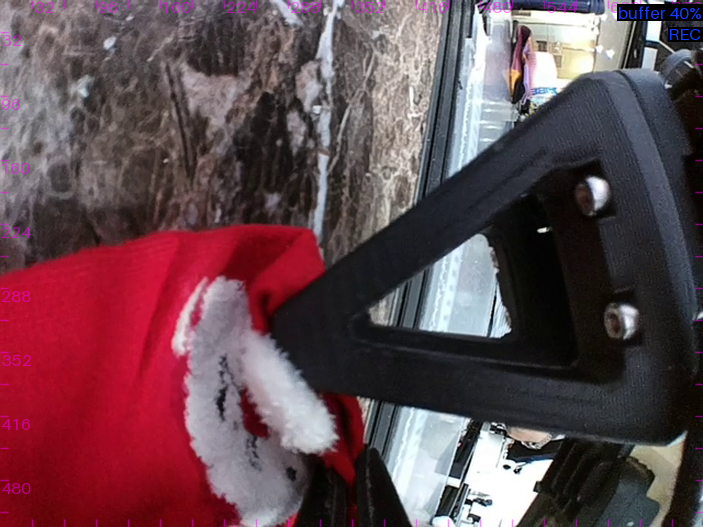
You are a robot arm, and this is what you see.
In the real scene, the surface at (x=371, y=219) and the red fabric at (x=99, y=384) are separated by 4 inches, point to point.
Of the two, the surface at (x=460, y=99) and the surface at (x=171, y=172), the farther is the surface at (x=460, y=99).
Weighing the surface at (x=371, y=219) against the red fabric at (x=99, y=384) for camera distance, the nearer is the red fabric at (x=99, y=384).
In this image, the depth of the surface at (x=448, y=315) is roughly 11 inches.
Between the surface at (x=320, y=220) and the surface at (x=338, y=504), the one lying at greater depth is the surface at (x=320, y=220).
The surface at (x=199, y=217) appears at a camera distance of 3 inches.
